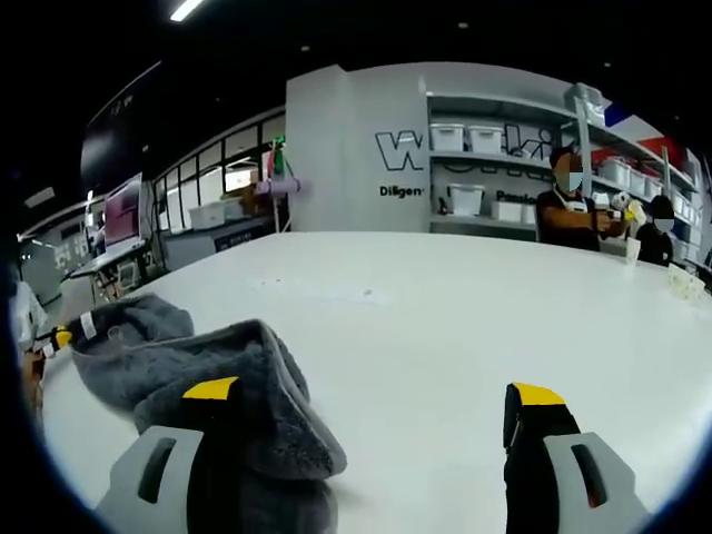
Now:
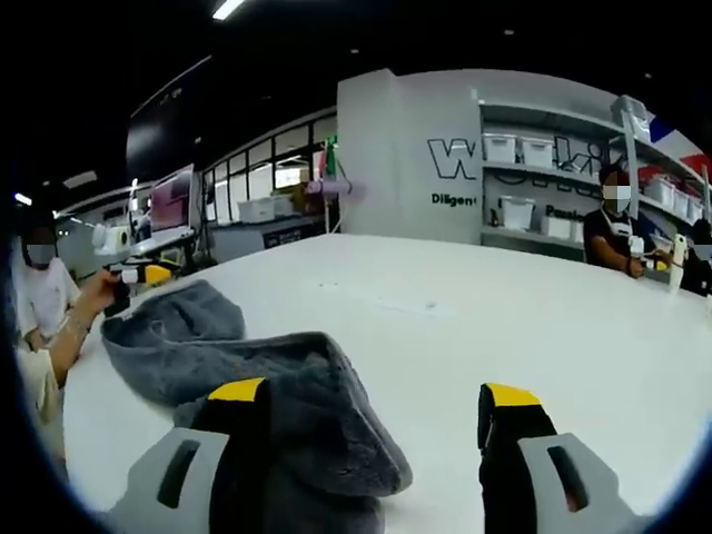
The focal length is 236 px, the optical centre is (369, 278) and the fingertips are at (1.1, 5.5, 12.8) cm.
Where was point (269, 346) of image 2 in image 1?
[214, 340]
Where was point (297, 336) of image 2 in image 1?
[236, 326]
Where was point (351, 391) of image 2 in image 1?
[278, 371]
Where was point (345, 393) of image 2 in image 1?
[274, 374]
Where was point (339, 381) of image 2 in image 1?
[269, 363]
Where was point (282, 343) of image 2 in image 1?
[223, 335]
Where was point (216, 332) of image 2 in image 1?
[167, 335]
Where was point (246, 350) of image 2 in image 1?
[194, 347]
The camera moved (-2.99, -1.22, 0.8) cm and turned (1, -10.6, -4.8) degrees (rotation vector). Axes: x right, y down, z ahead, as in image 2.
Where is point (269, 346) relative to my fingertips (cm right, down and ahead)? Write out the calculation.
In image 1: (214, 340)
Lens distortion: too large to triangulate
Depth by eye ~ 20.5 cm
Right of the camera ~ -9.6 cm
Down from the camera ~ 6.6 cm
From the fingertips = (right, down, depth) - fingertips = (-9.6, 6.6, 20.5) - (1.1, 5.5, 12.8) = (-10.7, 1.1, 7.7) cm
Between the fingers? no
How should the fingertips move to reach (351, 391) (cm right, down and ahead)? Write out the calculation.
In image 1: (278, 371)
Lens distortion: too large to triangulate
Depth by eye ~ 13.6 cm
Right of the camera ~ -1.2 cm
Down from the camera ~ 7.1 cm
From the fingertips = (right, down, depth) - fingertips = (-1.2, 7.1, 13.6) - (1.1, 5.5, 12.8) = (-2.3, 1.6, 0.8) cm
Between the fingers? maybe
